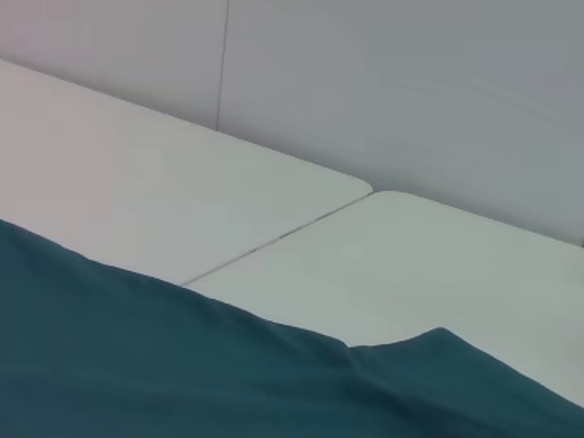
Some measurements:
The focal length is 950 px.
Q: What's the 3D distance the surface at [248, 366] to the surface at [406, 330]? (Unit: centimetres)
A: 12.7
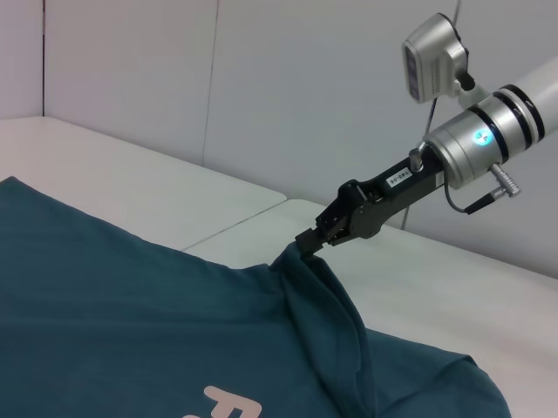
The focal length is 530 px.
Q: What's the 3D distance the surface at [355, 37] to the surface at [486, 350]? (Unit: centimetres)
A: 49.3
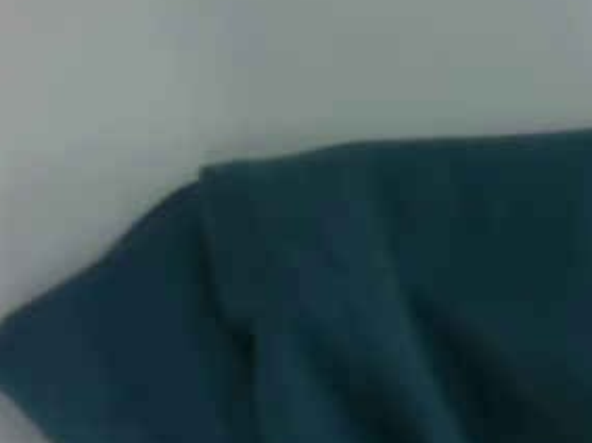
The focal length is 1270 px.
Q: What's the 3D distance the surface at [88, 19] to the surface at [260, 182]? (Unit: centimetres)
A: 5.1
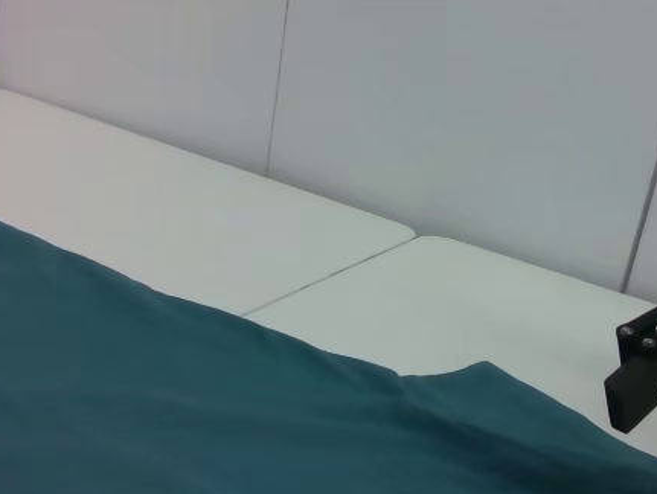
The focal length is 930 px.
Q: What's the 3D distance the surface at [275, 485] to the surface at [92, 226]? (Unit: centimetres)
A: 36.6
